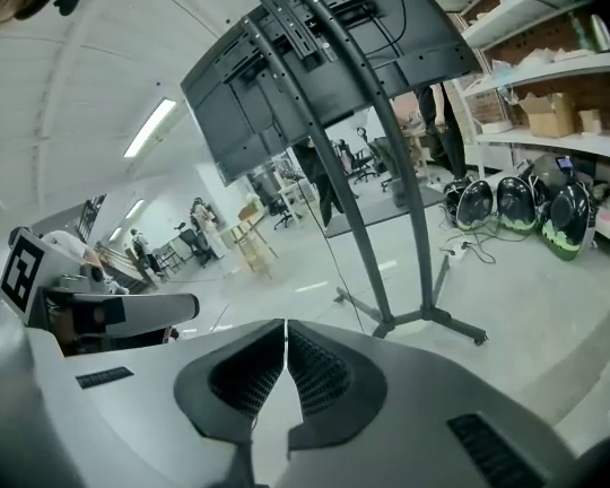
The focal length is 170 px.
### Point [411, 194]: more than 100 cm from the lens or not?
No

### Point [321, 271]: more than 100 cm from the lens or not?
Yes

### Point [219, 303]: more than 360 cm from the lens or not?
No

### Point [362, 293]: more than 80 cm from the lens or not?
Yes

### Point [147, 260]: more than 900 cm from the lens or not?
No

